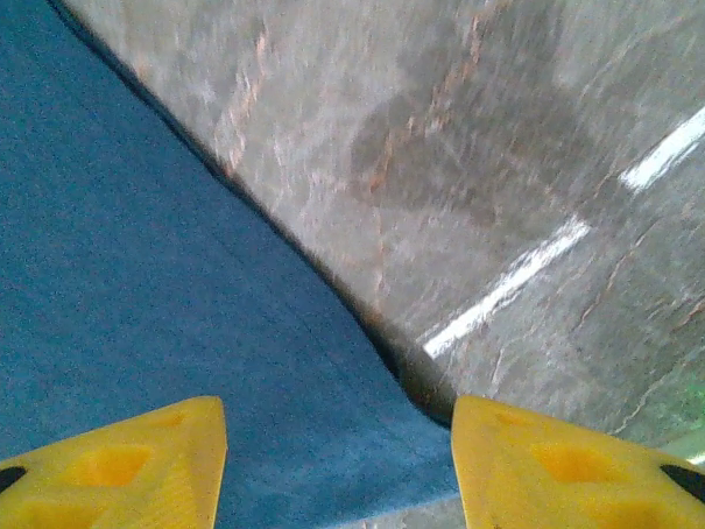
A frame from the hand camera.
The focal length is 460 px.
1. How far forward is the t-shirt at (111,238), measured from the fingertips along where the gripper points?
The t-shirt at (111,238) is 9.2 centimetres ahead.
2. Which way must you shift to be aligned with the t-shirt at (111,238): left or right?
From what I can see, left.
